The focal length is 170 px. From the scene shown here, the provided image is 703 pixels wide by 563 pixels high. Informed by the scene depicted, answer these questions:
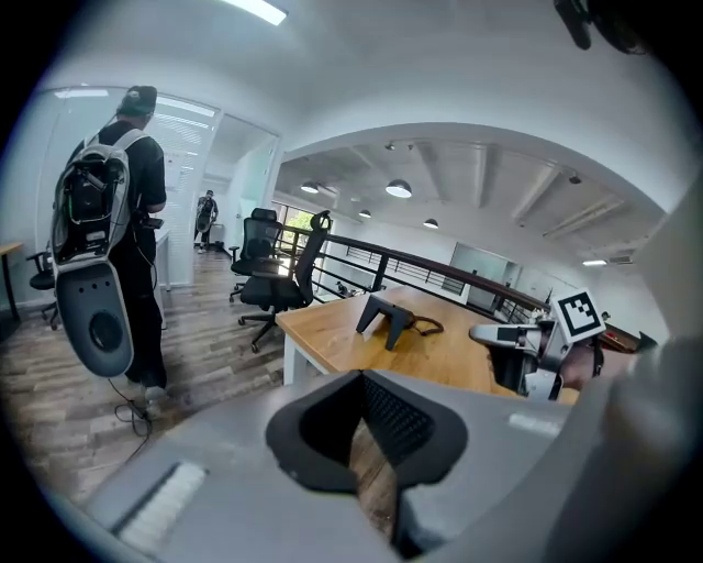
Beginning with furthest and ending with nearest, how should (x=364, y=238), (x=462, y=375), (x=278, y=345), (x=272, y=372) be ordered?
(x=364, y=238) → (x=278, y=345) → (x=272, y=372) → (x=462, y=375)

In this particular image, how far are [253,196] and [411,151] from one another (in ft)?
11.689

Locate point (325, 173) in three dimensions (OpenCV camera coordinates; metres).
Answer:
(-0.981, -3.744, 4.884)

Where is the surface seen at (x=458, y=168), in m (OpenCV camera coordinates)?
(2.632, -2.970, 3.312)

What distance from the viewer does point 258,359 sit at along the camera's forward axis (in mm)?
1082

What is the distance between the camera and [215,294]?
68.18 inches

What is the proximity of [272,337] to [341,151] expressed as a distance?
471.7cm

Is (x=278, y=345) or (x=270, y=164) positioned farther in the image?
(x=270, y=164)

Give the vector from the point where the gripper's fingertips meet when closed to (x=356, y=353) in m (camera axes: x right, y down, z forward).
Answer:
(-0.005, 0.098, 0.242)

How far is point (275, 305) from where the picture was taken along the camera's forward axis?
45.12 inches

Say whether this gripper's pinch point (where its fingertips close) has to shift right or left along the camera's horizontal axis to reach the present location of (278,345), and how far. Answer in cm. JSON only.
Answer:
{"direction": "left", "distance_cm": 65.6}

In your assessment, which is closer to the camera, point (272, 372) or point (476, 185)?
point (272, 372)

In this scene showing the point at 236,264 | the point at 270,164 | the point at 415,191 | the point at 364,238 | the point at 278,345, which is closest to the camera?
the point at 278,345

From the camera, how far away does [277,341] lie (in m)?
1.335

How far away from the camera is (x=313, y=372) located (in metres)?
1.113

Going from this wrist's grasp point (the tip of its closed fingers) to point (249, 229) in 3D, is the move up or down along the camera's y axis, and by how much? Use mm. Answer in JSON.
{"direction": "up", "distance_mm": 800}

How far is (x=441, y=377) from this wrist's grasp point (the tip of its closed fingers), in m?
0.326

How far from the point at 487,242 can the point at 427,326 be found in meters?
6.215

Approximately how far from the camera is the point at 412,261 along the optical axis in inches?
48.59

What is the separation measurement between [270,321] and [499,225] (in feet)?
22.082

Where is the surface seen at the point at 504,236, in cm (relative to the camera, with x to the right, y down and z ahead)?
(503.4, -163.0, 435.8)

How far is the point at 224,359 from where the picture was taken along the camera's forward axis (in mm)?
954

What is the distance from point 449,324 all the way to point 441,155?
14.385 feet

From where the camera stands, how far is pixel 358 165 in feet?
14.176

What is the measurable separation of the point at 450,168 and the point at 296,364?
16.940 feet

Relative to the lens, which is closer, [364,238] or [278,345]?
[278,345]

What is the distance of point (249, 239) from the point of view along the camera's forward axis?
1954 mm
